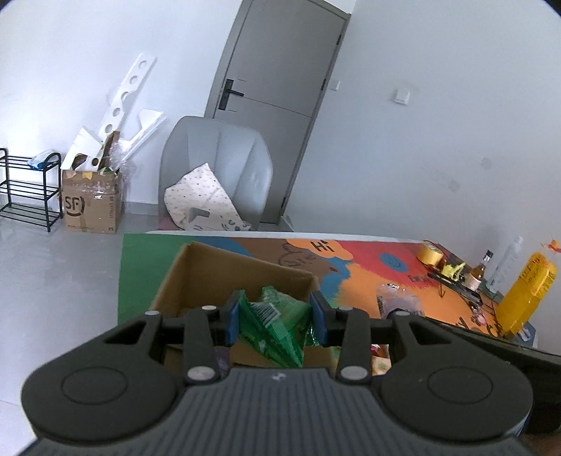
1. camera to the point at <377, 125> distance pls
1.39 metres
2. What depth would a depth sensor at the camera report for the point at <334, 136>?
1.75 metres
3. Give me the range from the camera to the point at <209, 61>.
1.42 metres
